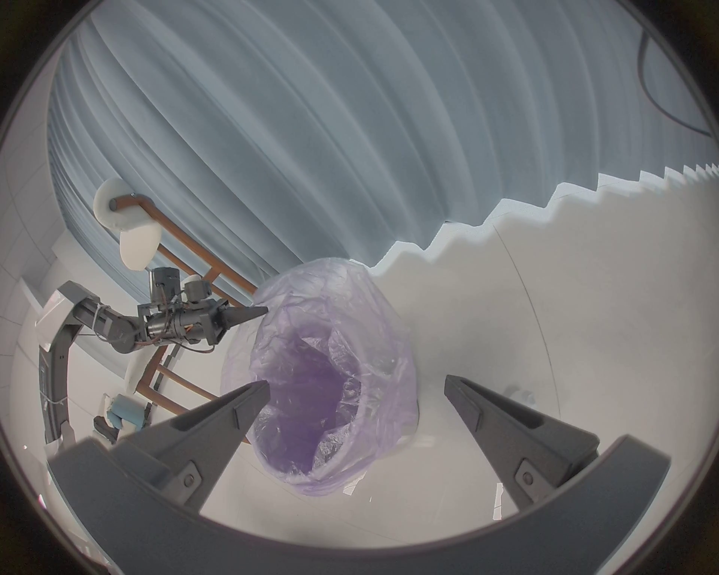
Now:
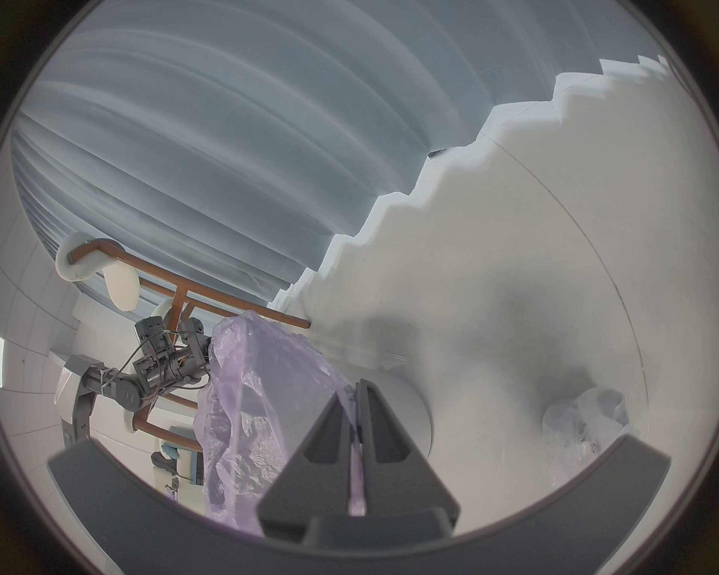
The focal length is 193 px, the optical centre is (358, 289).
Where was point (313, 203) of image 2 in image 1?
[349, 233]
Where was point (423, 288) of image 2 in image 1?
[422, 320]
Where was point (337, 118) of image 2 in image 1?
[394, 182]
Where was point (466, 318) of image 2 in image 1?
[448, 346]
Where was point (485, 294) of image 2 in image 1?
[463, 333]
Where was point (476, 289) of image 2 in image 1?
[458, 329]
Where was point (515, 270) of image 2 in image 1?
[485, 322]
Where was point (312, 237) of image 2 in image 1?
[332, 256]
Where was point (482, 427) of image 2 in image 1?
[451, 415]
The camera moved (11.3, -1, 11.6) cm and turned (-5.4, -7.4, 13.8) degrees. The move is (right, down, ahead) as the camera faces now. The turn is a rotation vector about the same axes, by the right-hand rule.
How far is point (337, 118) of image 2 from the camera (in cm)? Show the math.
In image 1: (394, 182)
Lens distortion: too large to triangulate
Estimated depth ≈ 28.2 cm
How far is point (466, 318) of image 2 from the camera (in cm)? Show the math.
In image 1: (448, 346)
Lens distortion: too large to triangulate
Estimated depth ≈ 24.9 cm
